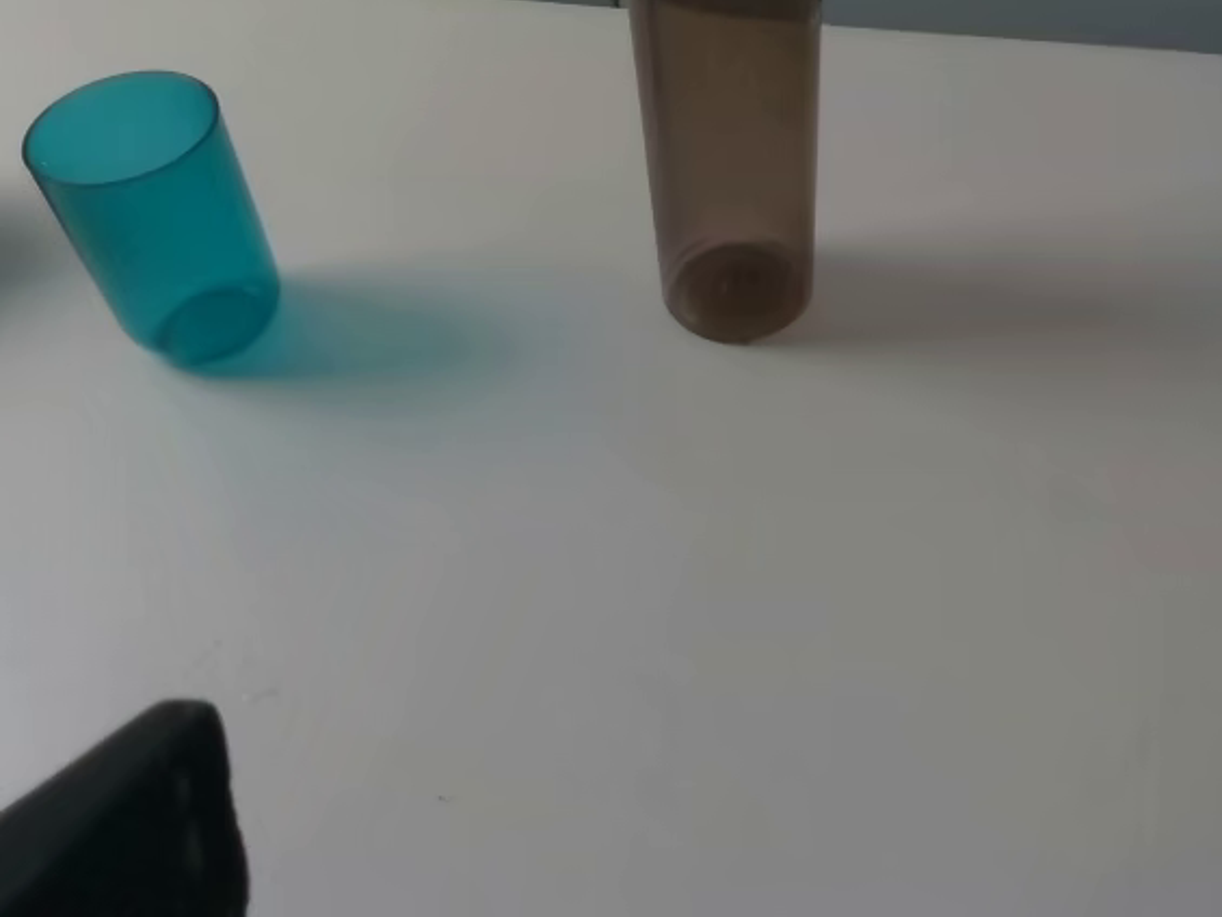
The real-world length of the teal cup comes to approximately 4.4 inches.
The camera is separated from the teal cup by 18.2 inches.
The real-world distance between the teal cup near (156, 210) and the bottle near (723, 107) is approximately 7.9 inches.
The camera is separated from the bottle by 16.9 inches.
